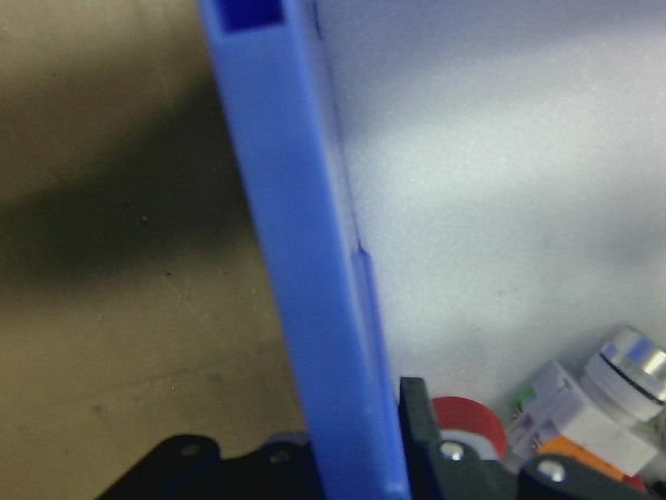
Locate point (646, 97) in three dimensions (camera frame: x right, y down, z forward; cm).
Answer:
(10.4, -5.1, 17.2)

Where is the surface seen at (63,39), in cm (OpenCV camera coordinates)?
(-10.5, -8.2, 20.4)

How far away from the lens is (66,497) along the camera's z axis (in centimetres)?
27.2

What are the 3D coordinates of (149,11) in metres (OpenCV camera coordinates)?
(-0.071, -0.092, 0.202)

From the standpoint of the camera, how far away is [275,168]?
0.08 metres

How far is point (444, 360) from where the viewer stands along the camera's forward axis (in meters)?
0.21

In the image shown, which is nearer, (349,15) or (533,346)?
(349,15)

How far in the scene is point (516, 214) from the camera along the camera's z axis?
0.19m

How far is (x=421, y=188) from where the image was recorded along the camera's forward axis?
18.4cm

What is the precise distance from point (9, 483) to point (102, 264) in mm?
132

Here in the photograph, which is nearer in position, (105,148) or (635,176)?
(635,176)

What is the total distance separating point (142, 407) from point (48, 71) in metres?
0.16

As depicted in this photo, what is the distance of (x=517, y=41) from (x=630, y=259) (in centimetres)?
8.9

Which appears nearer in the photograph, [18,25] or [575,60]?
[575,60]

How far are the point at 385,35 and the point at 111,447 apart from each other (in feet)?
0.76

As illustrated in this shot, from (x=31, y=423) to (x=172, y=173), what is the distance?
0.474 feet

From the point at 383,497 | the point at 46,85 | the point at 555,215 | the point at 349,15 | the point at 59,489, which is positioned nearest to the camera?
the point at 383,497

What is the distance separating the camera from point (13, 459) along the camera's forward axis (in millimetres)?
263

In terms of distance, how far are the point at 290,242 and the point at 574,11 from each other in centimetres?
13.9

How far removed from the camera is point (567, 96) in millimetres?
173

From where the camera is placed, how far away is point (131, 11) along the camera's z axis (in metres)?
0.20

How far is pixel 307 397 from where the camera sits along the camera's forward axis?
0.307 ft

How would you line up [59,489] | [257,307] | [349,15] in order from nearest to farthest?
1. [349,15]
2. [257,307]
3. [59,489]
